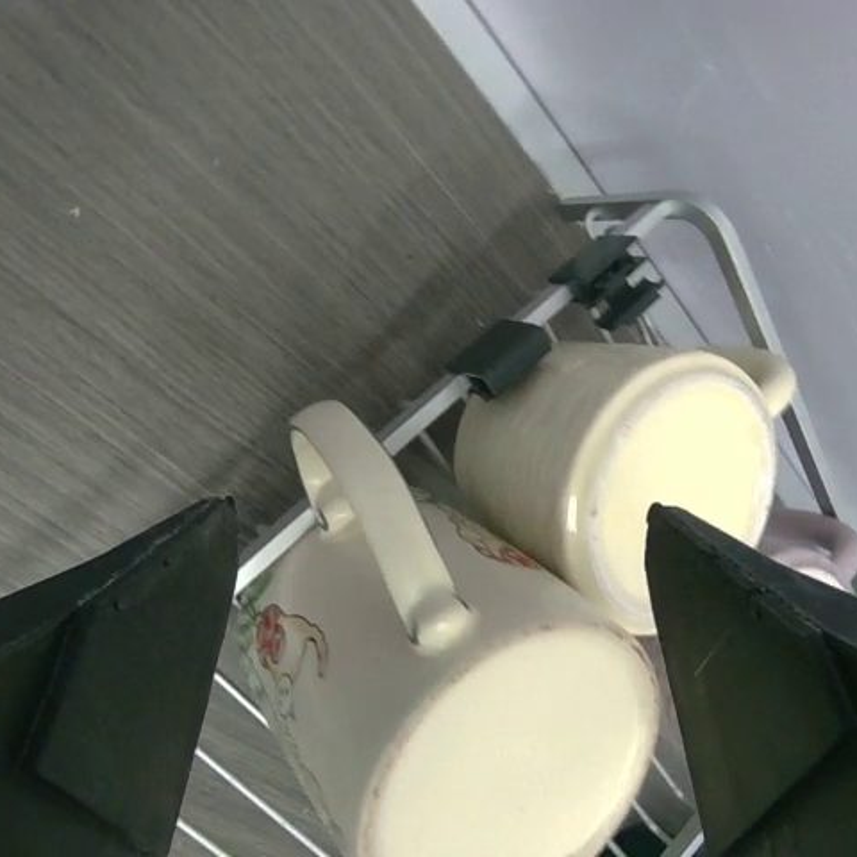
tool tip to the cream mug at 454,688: 60 millimeters.
